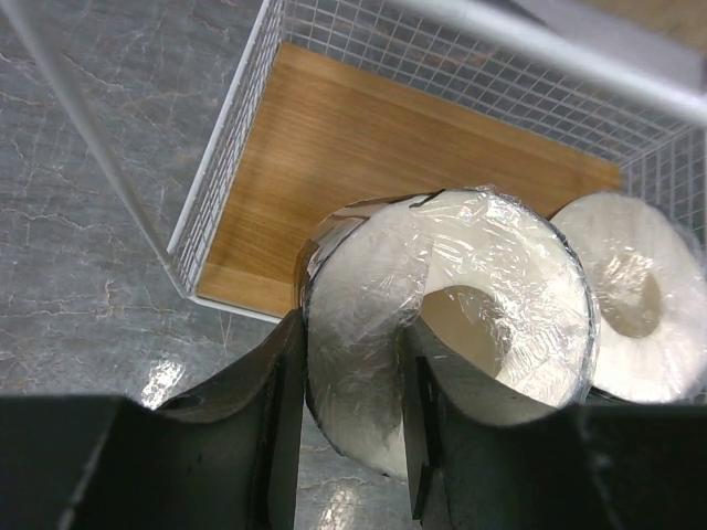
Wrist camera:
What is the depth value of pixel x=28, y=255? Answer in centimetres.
Approximately 24.4 centimetres
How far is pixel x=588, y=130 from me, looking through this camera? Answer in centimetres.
Approximately 37.4 centimetres
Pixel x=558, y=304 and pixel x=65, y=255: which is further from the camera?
Pixel x=65, y=255
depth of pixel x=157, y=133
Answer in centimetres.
Approximately 28.0 centimetres
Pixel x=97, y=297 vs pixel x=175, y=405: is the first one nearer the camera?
No
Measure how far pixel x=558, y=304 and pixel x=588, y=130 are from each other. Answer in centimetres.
Approximately 30.2 centimetres
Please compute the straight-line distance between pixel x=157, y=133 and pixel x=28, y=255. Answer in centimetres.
Approximately 10.5 centimetres
